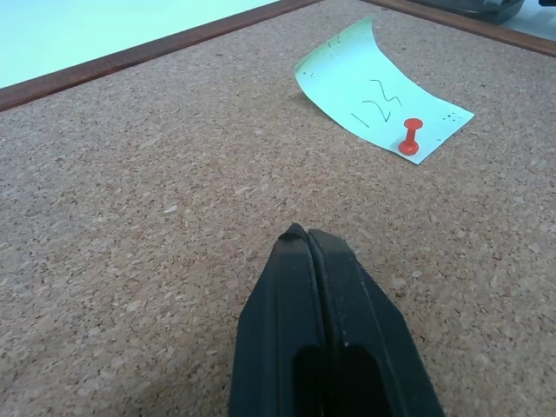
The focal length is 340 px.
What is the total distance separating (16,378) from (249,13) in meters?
0.240

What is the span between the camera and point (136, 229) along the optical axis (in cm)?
11.2

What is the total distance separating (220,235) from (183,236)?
0.038 ft

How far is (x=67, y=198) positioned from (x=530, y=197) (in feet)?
0.549

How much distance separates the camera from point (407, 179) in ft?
0.424

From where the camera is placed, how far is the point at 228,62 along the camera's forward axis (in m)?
0.191

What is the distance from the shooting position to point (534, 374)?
8.4cm

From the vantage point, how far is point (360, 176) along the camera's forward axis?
0.426 ft

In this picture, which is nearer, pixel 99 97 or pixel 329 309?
pixel 329 309

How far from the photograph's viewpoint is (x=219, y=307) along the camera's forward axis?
3.72 inches

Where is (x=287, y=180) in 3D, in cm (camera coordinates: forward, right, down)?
(12.8, 0.4, -1.1)

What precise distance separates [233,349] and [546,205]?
0.391 feet

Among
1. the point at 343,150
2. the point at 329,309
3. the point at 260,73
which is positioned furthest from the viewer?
the point at 260,73

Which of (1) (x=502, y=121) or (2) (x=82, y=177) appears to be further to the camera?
(1) (x=502, y=121)

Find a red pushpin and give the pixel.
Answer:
(408,138)

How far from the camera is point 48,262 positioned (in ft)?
0.339

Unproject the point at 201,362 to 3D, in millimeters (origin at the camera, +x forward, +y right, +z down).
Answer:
(85, -19, 38)

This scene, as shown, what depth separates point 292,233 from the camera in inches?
3.76
